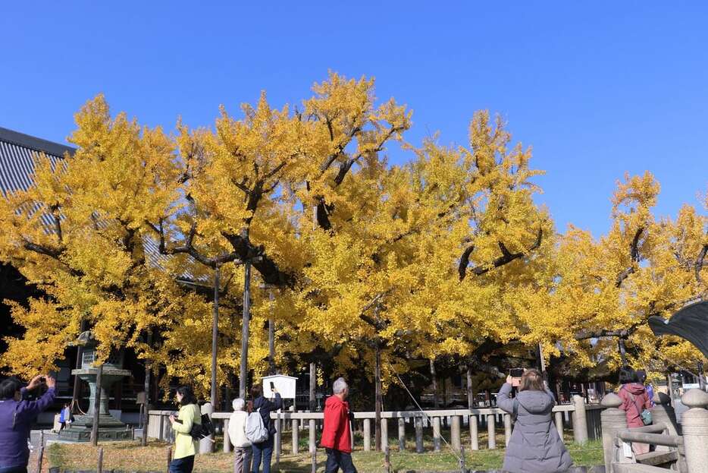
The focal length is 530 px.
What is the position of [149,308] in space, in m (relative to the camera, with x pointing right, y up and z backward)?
(-6.01, -2.12, -15.60)

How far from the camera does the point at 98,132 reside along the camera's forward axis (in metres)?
15.8

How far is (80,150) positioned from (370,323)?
11.0m

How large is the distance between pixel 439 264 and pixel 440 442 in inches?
158

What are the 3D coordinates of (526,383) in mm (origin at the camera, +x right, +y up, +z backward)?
(1543, -1309, -4742)

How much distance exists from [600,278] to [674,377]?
4110cm

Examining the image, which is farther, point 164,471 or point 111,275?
point 111,275

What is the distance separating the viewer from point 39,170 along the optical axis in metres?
15.8

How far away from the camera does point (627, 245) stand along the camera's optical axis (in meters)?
15.6

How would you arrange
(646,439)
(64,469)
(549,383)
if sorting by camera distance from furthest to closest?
(549,383) > (64,469) > (646,439)

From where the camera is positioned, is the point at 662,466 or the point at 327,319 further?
the point at 327,319

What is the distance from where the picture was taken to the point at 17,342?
1567 cm

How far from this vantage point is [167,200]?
47.2 feet

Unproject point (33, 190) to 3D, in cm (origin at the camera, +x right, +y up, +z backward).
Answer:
(-971, 140, -1606)

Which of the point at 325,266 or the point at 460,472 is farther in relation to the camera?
the point at 325,266

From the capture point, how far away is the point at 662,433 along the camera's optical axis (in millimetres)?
7688

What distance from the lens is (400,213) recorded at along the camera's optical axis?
611 inches

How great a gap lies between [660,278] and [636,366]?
2940mm

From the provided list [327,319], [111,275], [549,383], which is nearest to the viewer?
[327,319]

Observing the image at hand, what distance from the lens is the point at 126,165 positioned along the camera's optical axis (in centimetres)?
1431

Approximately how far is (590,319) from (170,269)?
12.1 metres

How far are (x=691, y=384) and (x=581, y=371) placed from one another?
46928 millimetres

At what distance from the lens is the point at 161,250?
1388 centimetres
